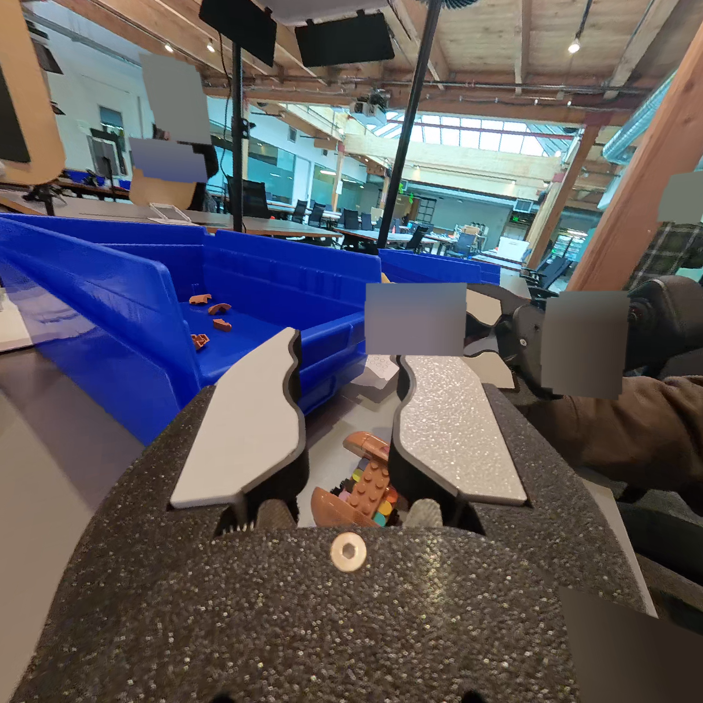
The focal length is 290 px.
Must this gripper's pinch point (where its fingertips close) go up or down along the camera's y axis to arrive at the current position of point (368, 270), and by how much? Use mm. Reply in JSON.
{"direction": "up", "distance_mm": 74}

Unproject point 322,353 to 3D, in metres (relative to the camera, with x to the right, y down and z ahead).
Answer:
(-0.022, 0.002, 0.231)

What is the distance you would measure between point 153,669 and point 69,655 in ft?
0.051

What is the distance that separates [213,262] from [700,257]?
2.347 metres

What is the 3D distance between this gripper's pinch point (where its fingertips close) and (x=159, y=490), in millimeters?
99

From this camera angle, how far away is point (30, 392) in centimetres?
25.2

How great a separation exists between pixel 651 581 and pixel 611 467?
2.369 feet

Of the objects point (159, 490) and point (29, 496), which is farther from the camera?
point (29, 496)

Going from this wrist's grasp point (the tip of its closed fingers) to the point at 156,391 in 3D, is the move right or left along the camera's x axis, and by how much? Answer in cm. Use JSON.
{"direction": "left", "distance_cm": 10.9}

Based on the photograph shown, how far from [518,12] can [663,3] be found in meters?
1.232

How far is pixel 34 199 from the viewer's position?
1.419 meters

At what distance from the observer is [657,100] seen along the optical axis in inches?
120.48

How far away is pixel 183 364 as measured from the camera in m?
0.142

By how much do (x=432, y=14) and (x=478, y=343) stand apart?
1.618 metres

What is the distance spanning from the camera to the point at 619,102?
168.66 inches

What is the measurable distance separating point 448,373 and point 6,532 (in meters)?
0.244

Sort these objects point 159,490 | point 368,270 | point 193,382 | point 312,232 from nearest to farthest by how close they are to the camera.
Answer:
point 159,490 < point 193,382 < point 368,270 < point 312,232

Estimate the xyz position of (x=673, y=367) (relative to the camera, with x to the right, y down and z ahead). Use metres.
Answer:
(0.714, 0.036, 0.653)

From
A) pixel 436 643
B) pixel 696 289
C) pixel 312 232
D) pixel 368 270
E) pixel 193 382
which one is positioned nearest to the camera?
pixel 436 643

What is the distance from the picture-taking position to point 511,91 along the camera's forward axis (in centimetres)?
481.7

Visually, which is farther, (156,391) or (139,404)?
(139,404)

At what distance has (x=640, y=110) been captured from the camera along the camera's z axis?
11.255 feet

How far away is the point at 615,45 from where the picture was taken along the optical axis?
367.9 centimetres

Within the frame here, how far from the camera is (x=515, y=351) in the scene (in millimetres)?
224

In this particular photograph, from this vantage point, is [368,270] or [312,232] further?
[312,232]

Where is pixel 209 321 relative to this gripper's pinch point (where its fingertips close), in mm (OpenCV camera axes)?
(-171, -27, 214)

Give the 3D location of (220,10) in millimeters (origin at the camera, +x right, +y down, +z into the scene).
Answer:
(-239, -622, 538)
